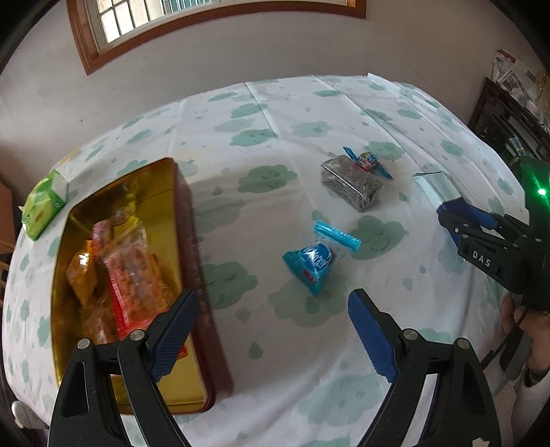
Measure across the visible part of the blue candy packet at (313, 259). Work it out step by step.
Actual size ≈ 5.2 cm
Opposite edges: (298, 278), (339, 230)
Size in the image = √((339 − 298)² + (278 − 230)²) = 63 px
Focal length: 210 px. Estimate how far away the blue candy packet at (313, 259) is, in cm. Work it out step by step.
Depth = focal length × actual size ÷ size in the image = 210 × 5.2 ÷ 63 = 17.3 cm
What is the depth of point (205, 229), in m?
0.208
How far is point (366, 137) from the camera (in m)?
0.278
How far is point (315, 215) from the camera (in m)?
0.208
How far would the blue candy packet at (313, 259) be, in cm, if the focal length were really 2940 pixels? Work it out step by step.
Depth = focal length × actual size ÷ size in the image = 2940 × 5.2 ÷ 63 = 242.7 cm
